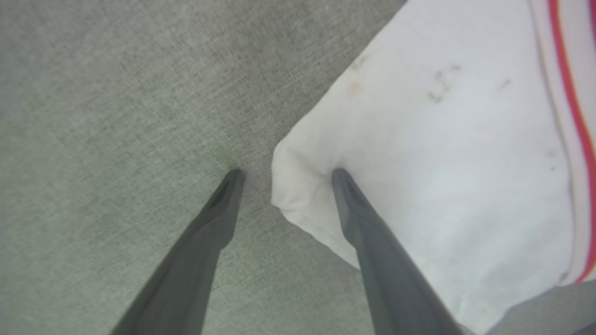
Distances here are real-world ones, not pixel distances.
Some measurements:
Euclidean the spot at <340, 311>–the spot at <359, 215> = 65 mm
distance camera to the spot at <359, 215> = 79 mm
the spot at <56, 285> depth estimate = 105 mm
